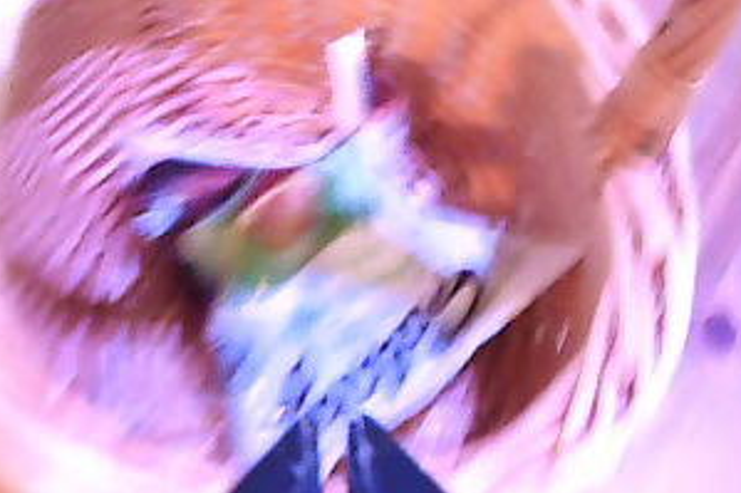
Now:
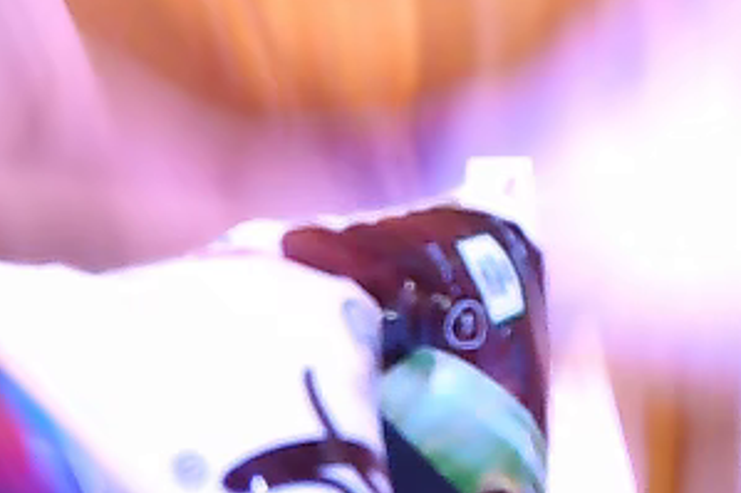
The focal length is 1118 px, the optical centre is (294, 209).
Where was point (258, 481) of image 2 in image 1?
moved
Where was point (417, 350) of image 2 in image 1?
moved
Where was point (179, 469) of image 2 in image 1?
moved
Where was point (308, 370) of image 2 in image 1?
moved
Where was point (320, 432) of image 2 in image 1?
moved
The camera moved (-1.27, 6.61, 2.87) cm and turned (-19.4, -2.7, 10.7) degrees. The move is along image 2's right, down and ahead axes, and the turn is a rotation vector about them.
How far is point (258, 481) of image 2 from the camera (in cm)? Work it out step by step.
In image 1: it moved, so can't triangulate
Depth by eye ≈ 8.2 cm
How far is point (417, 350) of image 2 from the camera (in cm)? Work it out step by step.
In image 1: it moved, so can't triangulate
Depth by eye ≈ 12.2 cm
